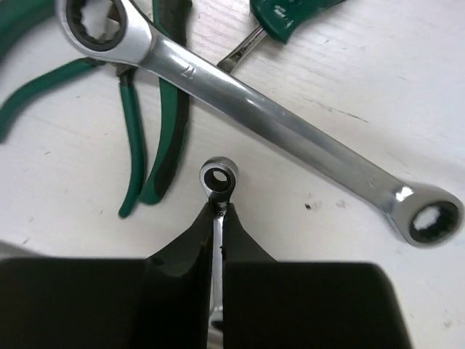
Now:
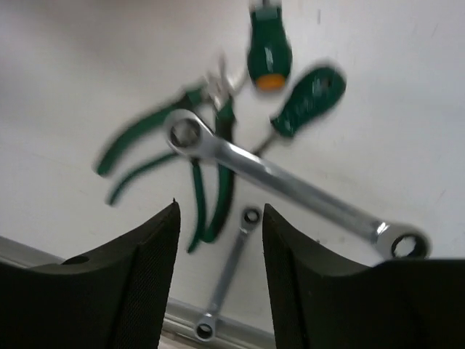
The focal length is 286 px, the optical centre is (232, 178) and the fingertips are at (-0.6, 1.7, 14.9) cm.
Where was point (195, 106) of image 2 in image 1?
out of view
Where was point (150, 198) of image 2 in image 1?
[57, 135]
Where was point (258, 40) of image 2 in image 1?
out of view
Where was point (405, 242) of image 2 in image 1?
[428, 212]
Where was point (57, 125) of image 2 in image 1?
out of view
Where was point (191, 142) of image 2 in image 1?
[111, 38]
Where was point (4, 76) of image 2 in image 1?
out of view
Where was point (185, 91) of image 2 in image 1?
out of view
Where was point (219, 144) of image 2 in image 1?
[159, 40]
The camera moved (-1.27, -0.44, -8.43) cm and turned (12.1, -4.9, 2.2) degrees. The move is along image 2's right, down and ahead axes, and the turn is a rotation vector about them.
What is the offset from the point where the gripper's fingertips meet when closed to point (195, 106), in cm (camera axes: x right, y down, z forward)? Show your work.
Match in image 1: out of view, so can't triangulate
Depth by eye ≈ 23.6 cm
Right of the camera = (x − centre x) × depth / focal length = (195 − 232) × 23.6 / 286 = -3.1 cm
Down from the camera = (y − centre y) × depth / focal length = (106 − 178) × 23.6 / 286 = -5.9 cm
Offset = (right, down, depth) − fingertips = (-3.1, -5.9, 23.6) − (-0.6, 1.7, 14.9) = (-2.5, -7.6, 8.7) cm
Between the fingers? no
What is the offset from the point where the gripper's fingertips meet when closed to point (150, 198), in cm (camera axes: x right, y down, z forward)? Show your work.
Match in image 1: (57, 135)
Lens distortion: small
Without the rotation = (57, 135) rotated by (-12.1, 4.9, -2.2) degrees = (90, 202)
Disparity in x = 90 − 150 = -60 px
Pixels from centre = 90 − 232 = -142 px
Depth = (focal length × move right − pixels from centre × move ahead) / disparity = (286 × (-1.27) − (-142) × (-8.43)) / (-60) = (-363.22 − 1197.06) / (-60) = -1560.28 / (-60) = 26.0 cm
Right of the camera = (x − centre x) × depth / focal length = (150 − 232) × 26.0 / 286 = -7.5 cm
Down from the camera = (y − centre y) × depth / focal length = (198 − 178) × 26.0 / 286 = 1.8 cm
Offset = (right, down, depth) − fingertips = (-7.5, 1.8, 26.0) − (-0.6, 1.7, 14.9) = (-6.9, 0.1, 11.1) cm
Between the fingers? no
